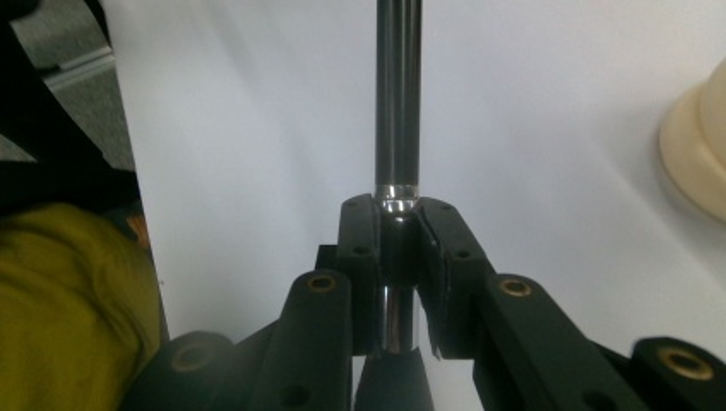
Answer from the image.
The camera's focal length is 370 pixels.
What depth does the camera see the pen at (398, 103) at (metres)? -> Roughly 0.08 m from the viewpoint.
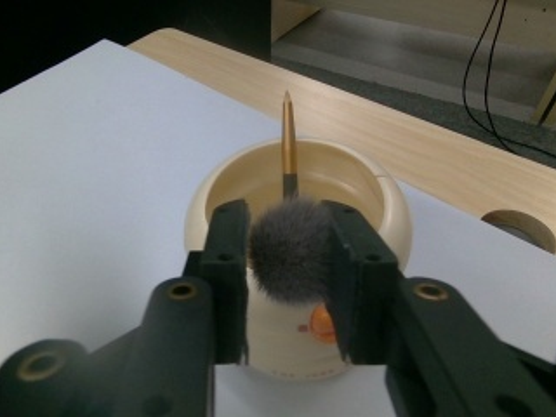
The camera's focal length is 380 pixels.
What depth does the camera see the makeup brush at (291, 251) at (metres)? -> Roughly 0.09 m from the viewpoint.
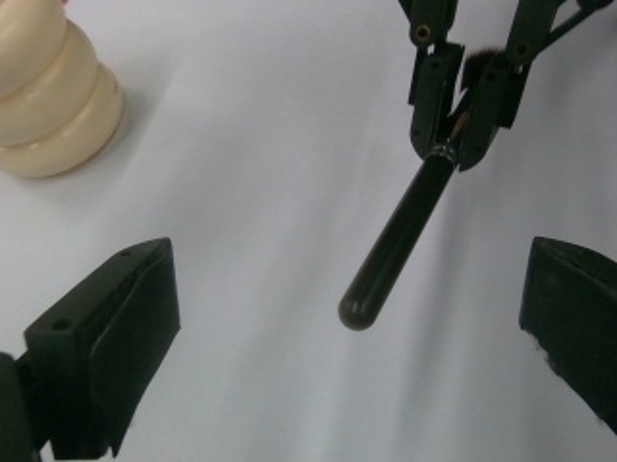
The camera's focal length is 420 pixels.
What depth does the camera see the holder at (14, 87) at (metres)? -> Roughly 0.23 m from the viewpoint.
